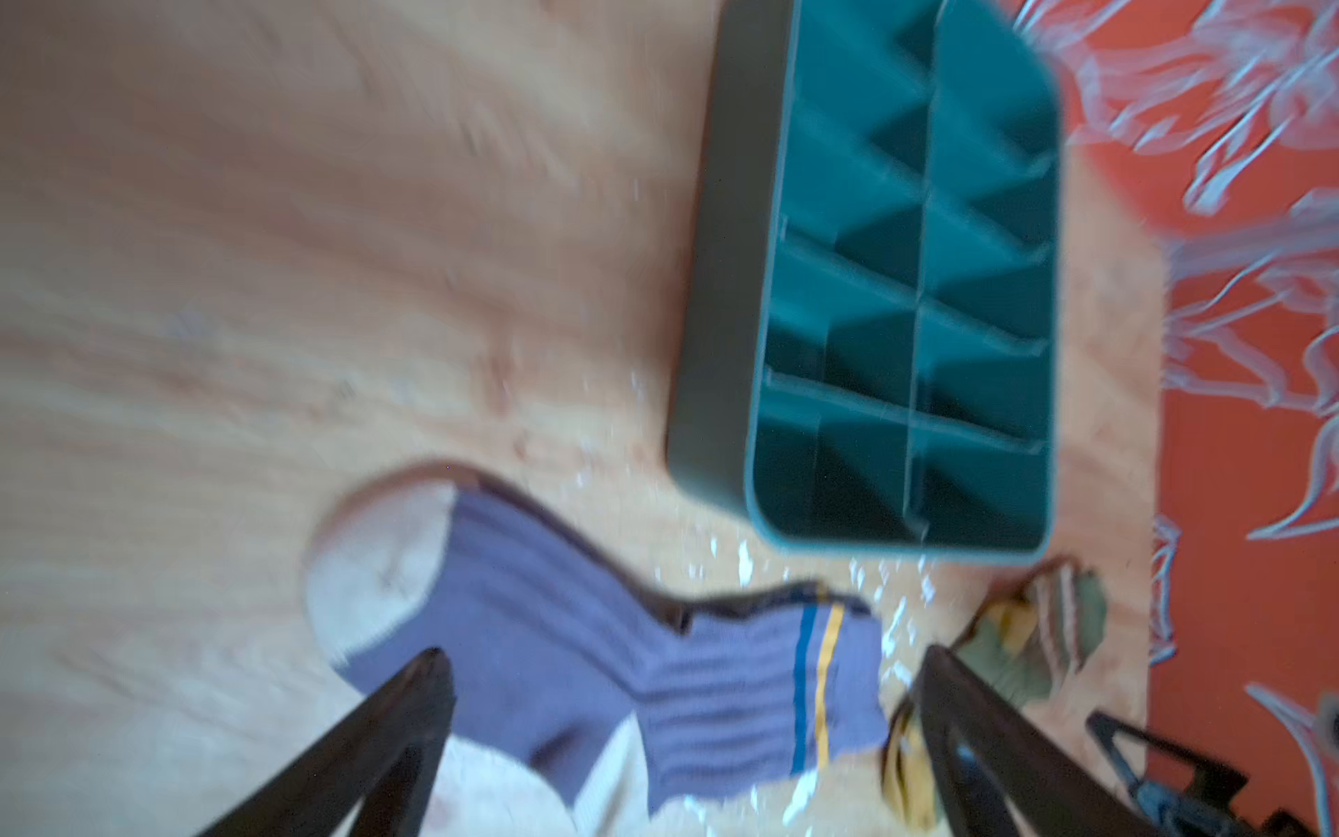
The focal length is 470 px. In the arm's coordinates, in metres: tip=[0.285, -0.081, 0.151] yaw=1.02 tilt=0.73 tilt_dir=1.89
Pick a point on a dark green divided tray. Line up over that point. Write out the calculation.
Dark green divided tray: pixel (862, 416)
Where the gripper would land: (532, 551)
Error right in the picture ≈ 0.167 m
Error up in the picture ≈ 0.055 m
Picture right, in the arm's axes = (cos(yaw), sin(yaw)) = (cos(1.02), sin(1.02)) = (0.523, 0.852)
Picture up, in the arm's axes = (-sin(yaw), cos(yaw)) = (-0.852, 0.523)
Move = error right · picture right + error up · picture up = 0.167 · (0.523, 0.852) + 0.055 · (-0.852, 0.523) = (0.040, 0.171) m
Goal = tip + move = (0.285, -0.081) + (0.040, 0.171) = (0.325, 0.090) m
Length of the move = √(0.040² + 0.171²) = 0.176 m
Lined up to begin with (within 0.02 m)? 0.176 ≥ 0.02, so no
